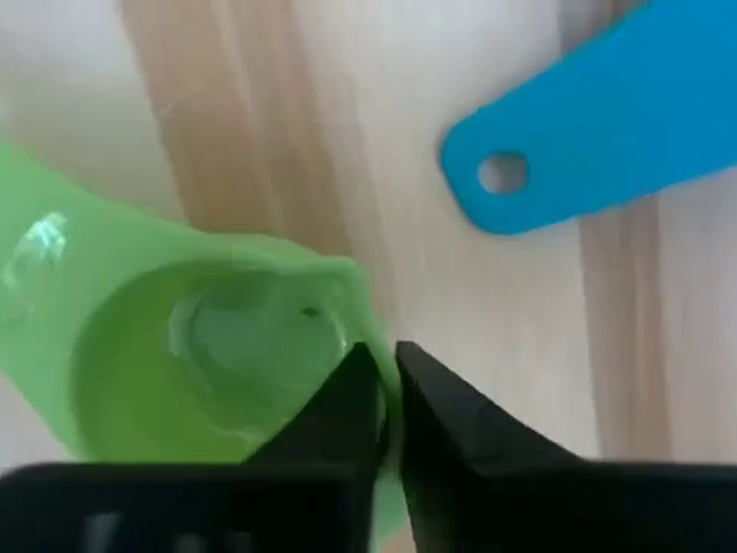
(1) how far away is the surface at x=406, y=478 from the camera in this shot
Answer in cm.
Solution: 9.1 cm
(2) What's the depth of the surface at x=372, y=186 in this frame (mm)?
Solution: 108 mm
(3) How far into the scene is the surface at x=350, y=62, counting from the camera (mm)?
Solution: 100 mm
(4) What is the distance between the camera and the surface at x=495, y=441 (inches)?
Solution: 2.6 in
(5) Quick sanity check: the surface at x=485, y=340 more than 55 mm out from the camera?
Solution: yes
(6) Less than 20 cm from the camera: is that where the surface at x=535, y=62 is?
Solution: yes
